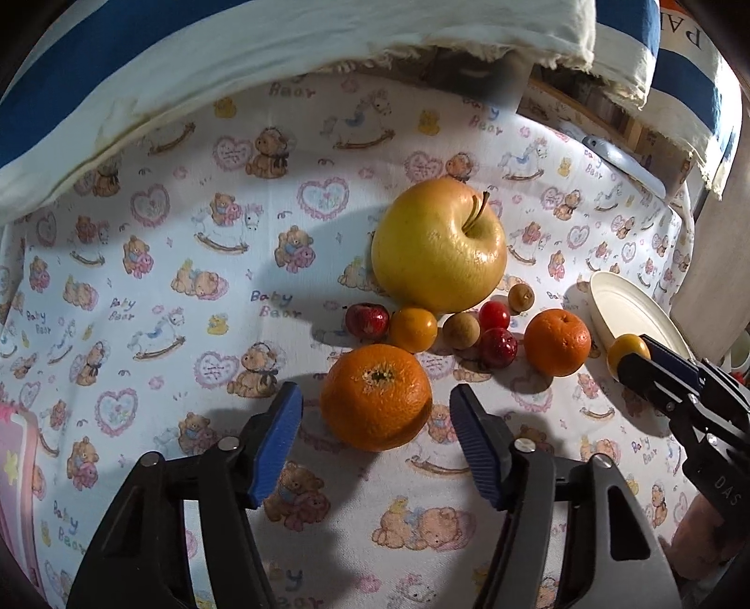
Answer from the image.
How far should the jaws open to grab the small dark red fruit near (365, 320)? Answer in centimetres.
2.5 centimetres
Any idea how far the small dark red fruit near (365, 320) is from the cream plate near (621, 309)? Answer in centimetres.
30.4 centimetres
